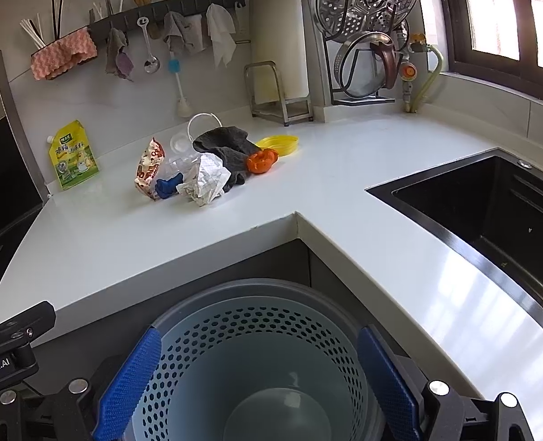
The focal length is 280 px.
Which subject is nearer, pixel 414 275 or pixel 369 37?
pixel 414 275

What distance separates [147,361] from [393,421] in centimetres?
9.3

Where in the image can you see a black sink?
(527,225)

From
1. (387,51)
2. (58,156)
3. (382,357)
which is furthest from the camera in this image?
(58,156)

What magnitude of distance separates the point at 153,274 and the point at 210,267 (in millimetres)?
64

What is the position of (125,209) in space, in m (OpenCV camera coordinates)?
(-0.235, -0.024, 0.404)

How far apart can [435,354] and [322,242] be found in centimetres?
15.5

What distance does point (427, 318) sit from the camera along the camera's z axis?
0.167m

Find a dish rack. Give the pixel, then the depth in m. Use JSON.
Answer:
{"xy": [327, 67], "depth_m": 0.584}

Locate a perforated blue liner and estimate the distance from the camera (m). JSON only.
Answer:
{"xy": [258, 382], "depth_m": 0.402}

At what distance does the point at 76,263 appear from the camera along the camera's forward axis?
0.974 feet

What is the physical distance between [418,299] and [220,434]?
0.391 m

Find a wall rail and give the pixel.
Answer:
(168, 5)

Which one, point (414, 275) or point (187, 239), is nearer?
point (414, 275)

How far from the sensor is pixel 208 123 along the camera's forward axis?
44.6cm

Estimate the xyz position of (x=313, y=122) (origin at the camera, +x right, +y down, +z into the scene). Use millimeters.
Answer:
(103, -246, 654)

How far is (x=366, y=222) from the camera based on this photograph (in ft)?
0.902

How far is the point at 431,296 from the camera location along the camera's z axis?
18.2 cm

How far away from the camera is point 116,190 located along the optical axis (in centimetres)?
49.4

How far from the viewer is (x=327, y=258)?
0.274 metres

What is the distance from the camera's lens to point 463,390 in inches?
4.80
